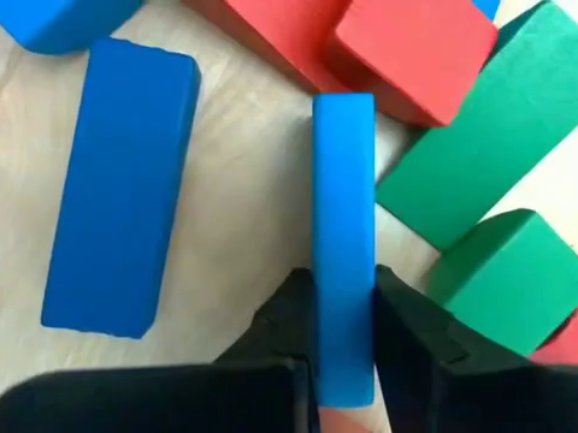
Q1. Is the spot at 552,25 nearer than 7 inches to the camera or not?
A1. yes

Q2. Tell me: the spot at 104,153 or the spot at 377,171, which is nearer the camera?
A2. the spot at 104,153

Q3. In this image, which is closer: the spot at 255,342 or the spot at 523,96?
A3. the spot at 255,342

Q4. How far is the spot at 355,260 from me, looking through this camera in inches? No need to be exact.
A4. 4 inches

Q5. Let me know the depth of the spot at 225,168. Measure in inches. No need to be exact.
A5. 4 inches

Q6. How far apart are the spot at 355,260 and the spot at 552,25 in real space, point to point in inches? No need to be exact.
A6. 3 inches

